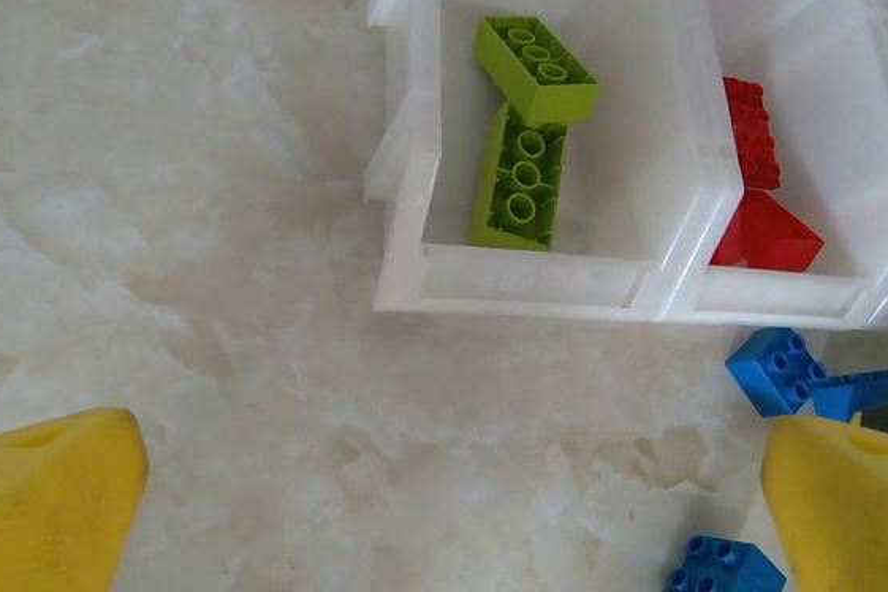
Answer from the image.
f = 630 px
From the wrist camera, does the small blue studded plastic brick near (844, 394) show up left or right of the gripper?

Hmm, right.

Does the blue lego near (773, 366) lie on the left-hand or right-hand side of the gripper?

Right!

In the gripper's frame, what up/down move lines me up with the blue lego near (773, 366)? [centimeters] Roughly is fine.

The TCP, moving up or down in the tool frame to center on the blue lego near (773, 366), needs to go 11 centimeters down.

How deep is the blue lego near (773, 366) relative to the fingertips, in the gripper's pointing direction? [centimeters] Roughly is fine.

Still 16 centimeters.

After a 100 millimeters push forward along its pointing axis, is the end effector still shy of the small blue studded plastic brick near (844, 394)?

Yes

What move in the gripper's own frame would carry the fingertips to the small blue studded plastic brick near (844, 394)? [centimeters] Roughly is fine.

You'd move 18 centimeters right, 12 centimeters down and 15 centimeters forward.

